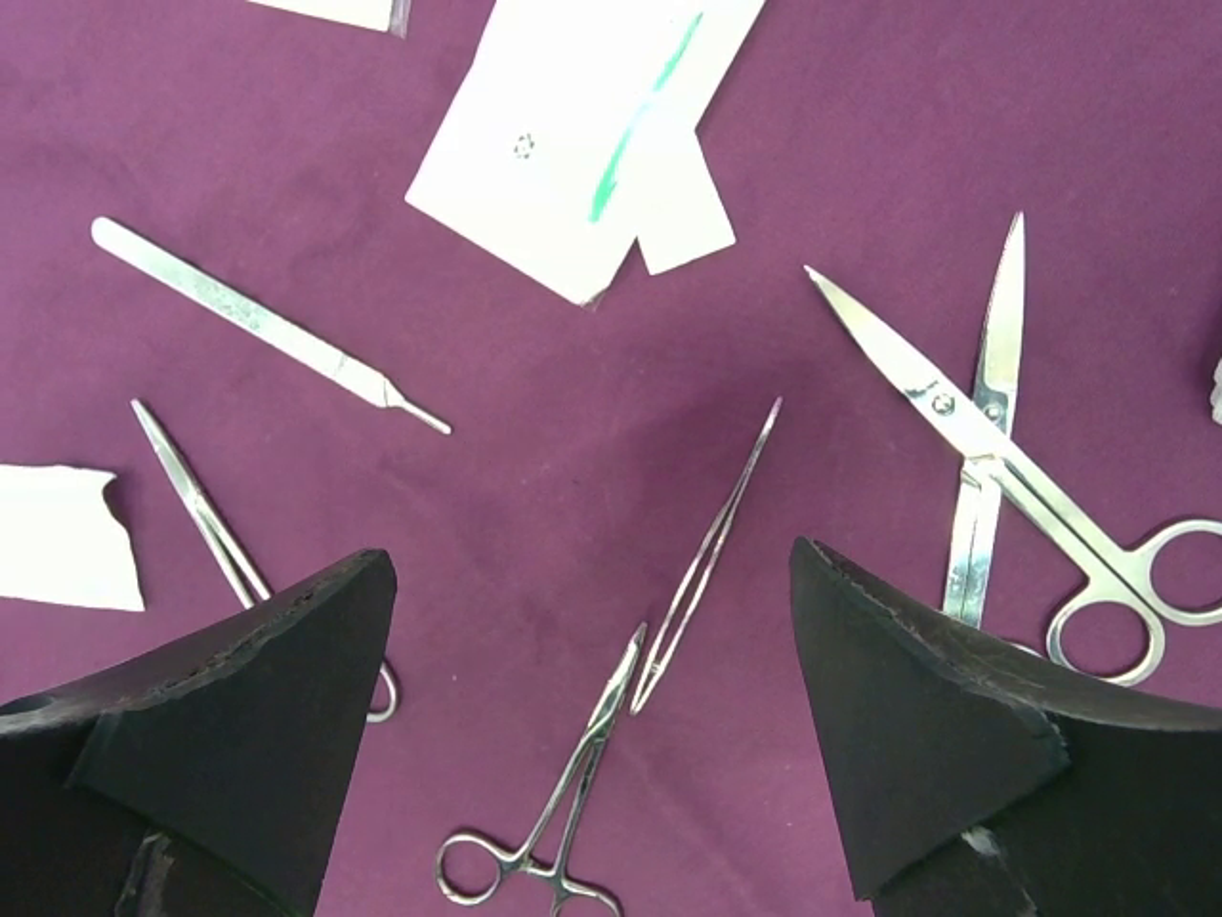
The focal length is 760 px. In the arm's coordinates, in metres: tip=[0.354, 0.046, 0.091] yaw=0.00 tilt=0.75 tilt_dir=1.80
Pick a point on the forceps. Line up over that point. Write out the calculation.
Forceps: pixel (703, 554)
Where the gripper would land: (643, 499)
Error right in the image ≈ 0.017 m
Error up in the image ≈ -0.015 m
Image right, in the arm's axes = (cos(yaw), sin(yaw)) = (cos(0.00), sin(0.00)) = (1.000, 0.000)
Image up, in the arm's axes = (-sin(yaw), cos(yaw)) = (0.000, 1.000)
Move = error right × image right + error up × image up = 0.017 × (1.000, 0.000) + (-0.015) × (0.000, 1.000) = (0.017, -0.015) m
New position = tip + move = (0.354, 0.046) + (0.017, -0.015) = (0.371, 0.031) m
Length of the move = √(0.017² + (-0.015)²) = 0.023 m
Lined up before the move (within 0.02 m)? 0.023 ≥ 0.02, so no
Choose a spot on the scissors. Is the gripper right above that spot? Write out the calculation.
Scissors: pixel (991, 449)
Where the gripper would land: (643, 499)
Error right in the image ≈ 0.088 m
Error up in the image ≈ 0.015 m
Image right, in the arm's axes = (cos(yaw), sin(yaw)) = (cos(0.00), sin(0.00)) = (1.000, 0.000)
Image up, in the arm's axes = (-sin(yaw), cos(yaw)) = (0.000, 1.000)
Move = error right × image right + error up × image up = 0.088 × (1.000, 0.000) + 0.015 × (0.000, 1.000) = (0.088, 0.015) m
New position = tip + move = (0.354, 0.046) + (0.088, 0.015) = (0.442, 0.061) m
Length of the move = √(0.088² + 0.015²) = 0.089 m
Lined up (within 0.02 m)? 0.089 ≥ 0.02, so no
